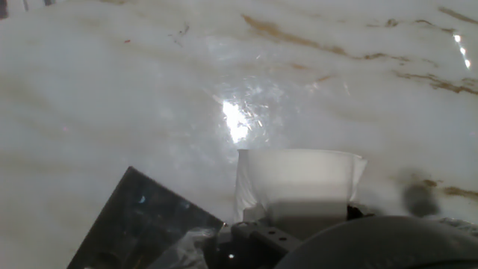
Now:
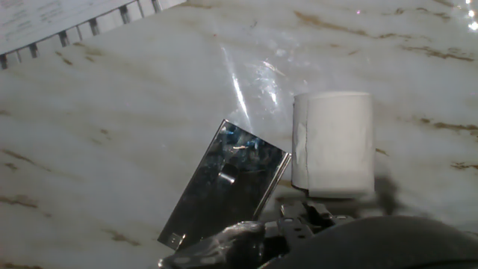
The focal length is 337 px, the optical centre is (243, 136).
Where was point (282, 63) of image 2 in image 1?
[224, 87]
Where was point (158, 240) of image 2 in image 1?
out of view
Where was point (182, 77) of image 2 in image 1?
[73, 100]
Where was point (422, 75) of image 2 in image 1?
[425, 115]
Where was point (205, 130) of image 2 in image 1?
[102, 182]
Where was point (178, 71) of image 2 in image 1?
[69, 91]
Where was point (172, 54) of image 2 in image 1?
[61, 66]
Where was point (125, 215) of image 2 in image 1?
out of view
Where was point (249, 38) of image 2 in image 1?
[176, 49]
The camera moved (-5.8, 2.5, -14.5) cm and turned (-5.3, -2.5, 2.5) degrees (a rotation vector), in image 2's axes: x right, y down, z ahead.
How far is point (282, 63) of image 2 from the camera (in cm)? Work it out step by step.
Same point in image 1: (224, 87)
Lens distortion: small
Without the rotation = (224, 87) rotated by (5.3, 2.5, -2.5) degrees = (236, 55)
Shift in x = 236 - 282 = -46 px
Pixels from centre = 236 - 243 = -7 px
Depth = (focal length * move right - pixels from centre * move ahead) / shift = (337 * (-5.8) - (-7) * (-14.5)) / (-46) = (-1954.6 - 101.5) / (-46) = -2056.1 / (-46) = 44.7 cm
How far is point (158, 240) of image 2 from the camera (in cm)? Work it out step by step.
Same point in image 1: out of view, so can't triangulate
Estimated depth ~ 44.7 cm
